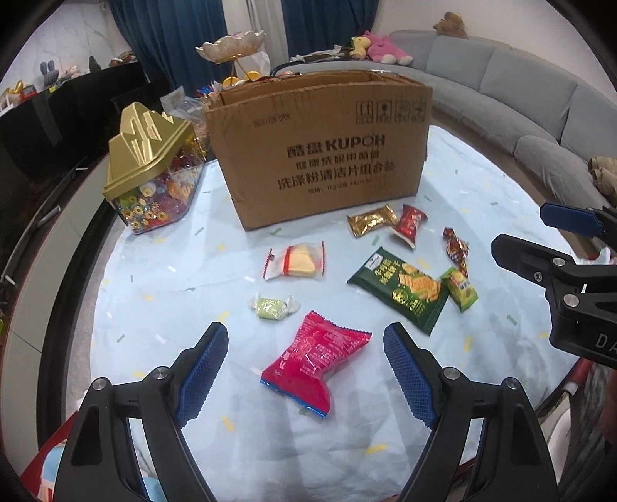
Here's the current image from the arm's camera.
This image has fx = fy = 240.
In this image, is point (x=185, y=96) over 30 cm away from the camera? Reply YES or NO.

YES

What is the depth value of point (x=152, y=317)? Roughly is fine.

Around 22 cm

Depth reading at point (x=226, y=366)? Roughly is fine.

Around 18 cm

